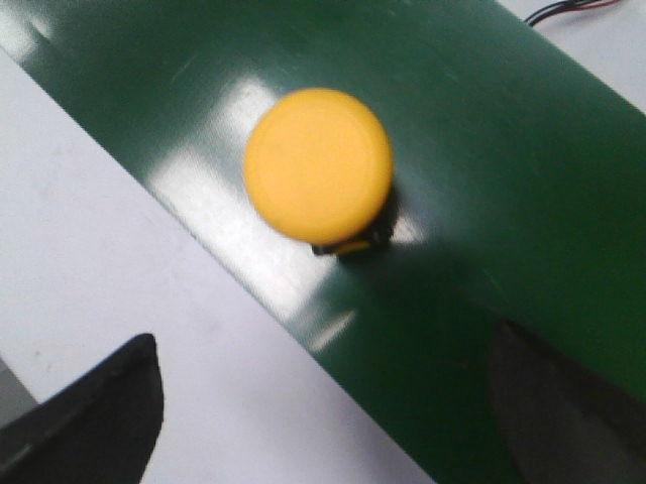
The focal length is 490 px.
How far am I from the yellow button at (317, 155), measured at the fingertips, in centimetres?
The separation between the fingertips and the yellow button at (317, 155) measures 5.3 centimetres.

